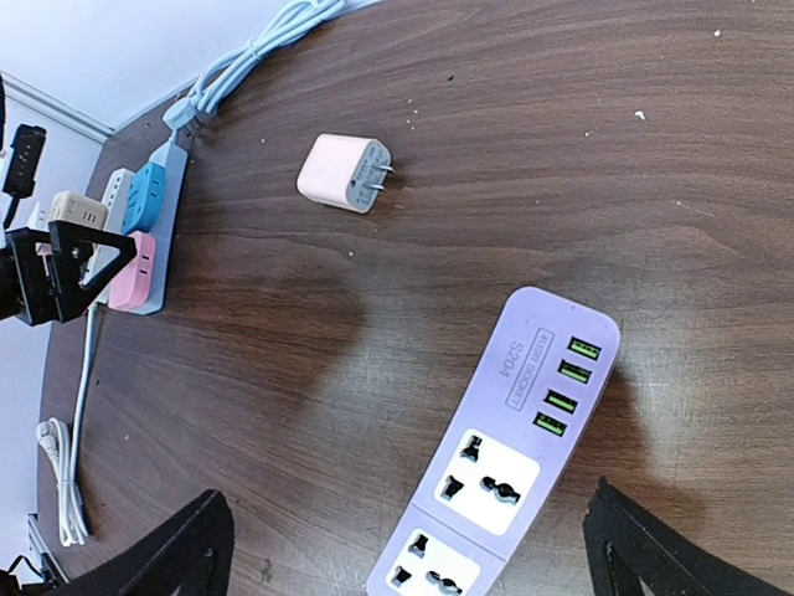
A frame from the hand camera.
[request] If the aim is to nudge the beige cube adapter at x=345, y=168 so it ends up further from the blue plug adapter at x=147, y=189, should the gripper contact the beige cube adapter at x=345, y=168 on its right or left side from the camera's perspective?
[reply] left
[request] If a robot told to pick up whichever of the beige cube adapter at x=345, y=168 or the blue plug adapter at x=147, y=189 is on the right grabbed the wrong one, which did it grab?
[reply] the blue plug adapter
